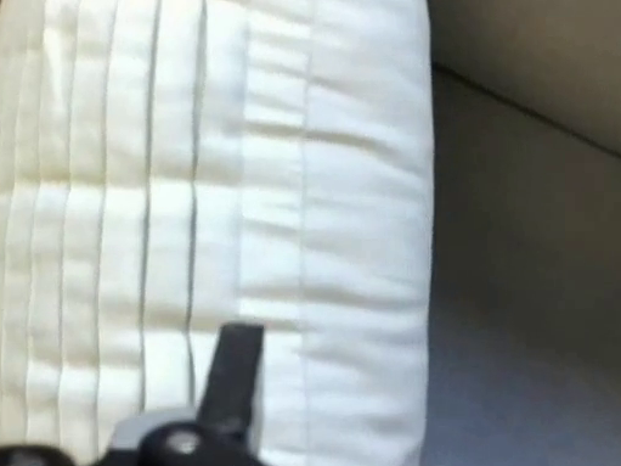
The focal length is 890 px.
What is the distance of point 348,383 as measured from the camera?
23.9 cm

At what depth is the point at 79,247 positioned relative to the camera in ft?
0.761

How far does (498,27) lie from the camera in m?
0.424

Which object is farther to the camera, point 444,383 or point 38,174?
point 444,383

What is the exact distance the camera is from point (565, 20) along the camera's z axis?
394 millimetres

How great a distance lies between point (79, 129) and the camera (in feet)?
0.785

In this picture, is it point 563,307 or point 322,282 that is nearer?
point 322,282

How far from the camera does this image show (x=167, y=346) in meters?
0.223

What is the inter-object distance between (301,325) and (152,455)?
4.95 inches

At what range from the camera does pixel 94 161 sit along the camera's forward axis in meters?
0.237

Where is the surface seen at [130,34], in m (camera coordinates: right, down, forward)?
(-0.048, -0.053, 0.244)

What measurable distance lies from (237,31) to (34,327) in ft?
0.317

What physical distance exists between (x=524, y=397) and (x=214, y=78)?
10.48 inches

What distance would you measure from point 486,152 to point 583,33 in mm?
94

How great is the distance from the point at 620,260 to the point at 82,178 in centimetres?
31.5

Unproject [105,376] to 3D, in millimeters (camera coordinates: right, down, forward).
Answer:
(-51, 36, 222)

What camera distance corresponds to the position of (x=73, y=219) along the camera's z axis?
0.234 meters

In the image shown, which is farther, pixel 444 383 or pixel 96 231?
pixel 444 383

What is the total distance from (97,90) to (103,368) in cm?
7.4

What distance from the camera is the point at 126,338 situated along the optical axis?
0.735 ft

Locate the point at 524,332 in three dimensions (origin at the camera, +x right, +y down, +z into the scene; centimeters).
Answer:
(10.8, 5.1, 44.7)
